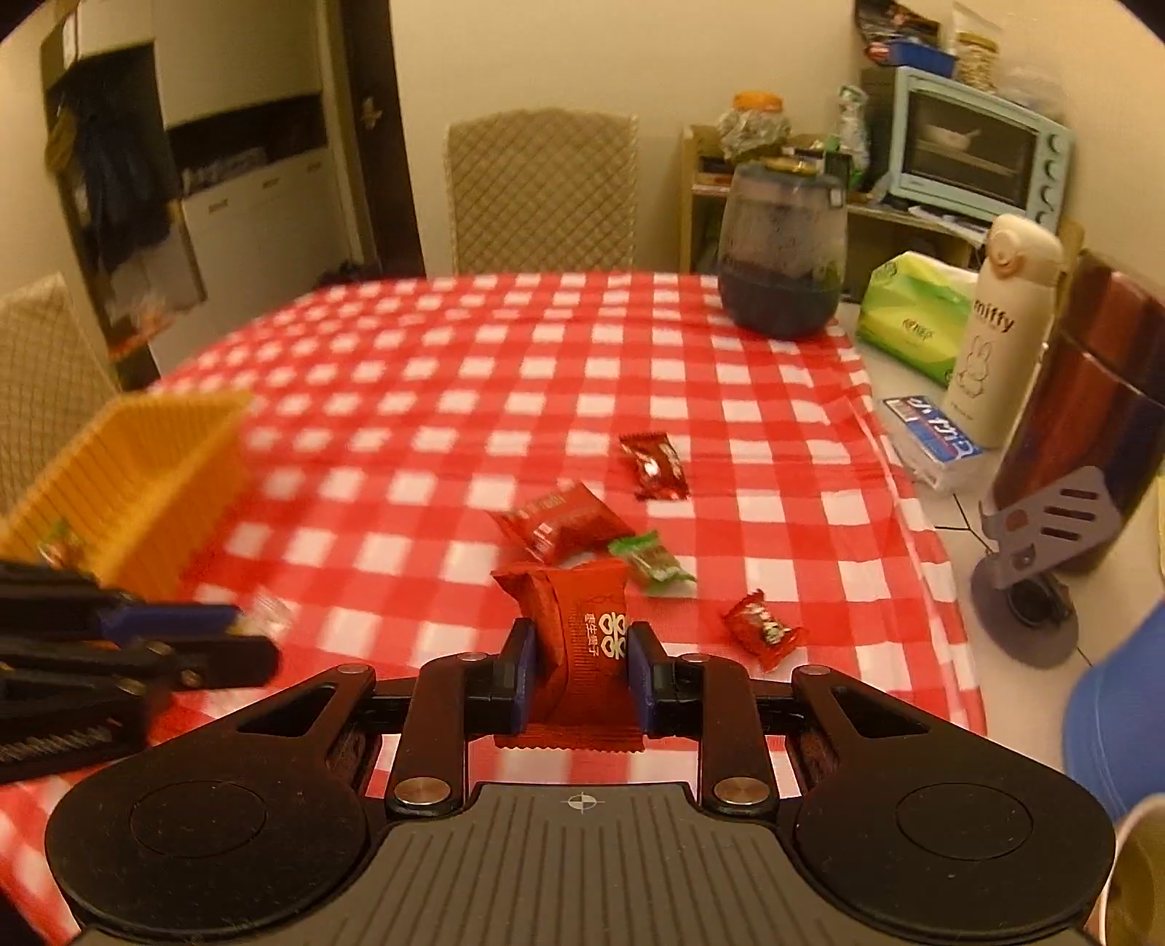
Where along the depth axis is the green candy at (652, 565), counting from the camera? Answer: The green candy at (652, 565) appears at a camera distance of 27.7 centimeters.
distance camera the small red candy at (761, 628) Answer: Along the camera's viewing axis, the small red candy at (761, 628) is 23.9 centimeters out.
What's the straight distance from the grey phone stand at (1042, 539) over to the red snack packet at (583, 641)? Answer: The red snack packet at (583, 641) lies at a distance from the grey phone stand at (1042, 539) of about 25.9 centimeters.
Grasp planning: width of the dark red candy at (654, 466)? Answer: The breadth of the dark red candy at (654, 466) is about 3.1 centimeters.
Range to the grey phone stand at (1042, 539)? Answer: From where the picture was taken, the grey phone stand at (1042, 539) is about 21.2 centimeters away.
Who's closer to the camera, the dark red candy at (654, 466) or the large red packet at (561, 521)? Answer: Between the large red packet at (561, 521) and the dark red candy at (654, 466), the nearer to the camera turns out to be the large red packet.
